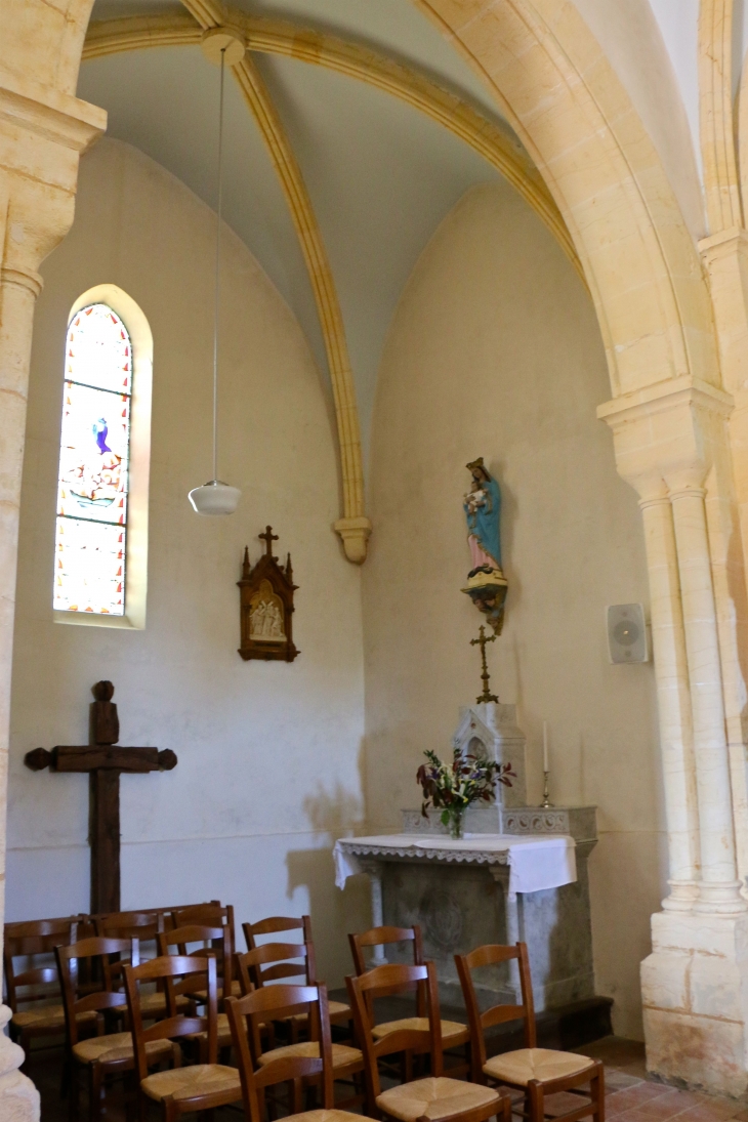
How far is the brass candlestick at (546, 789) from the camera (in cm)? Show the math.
Opposite edges: (544, 770), (549, 808)
Physical size ≈ 28.2 cm
Apparent size = √((549 − 544)² + (808 − 770)²) = 38 px
Focal length ≈ 1020 px
Depth = focal length × physical size / apparent size = 1020 × 28.2 / 38 = 756.9 cm
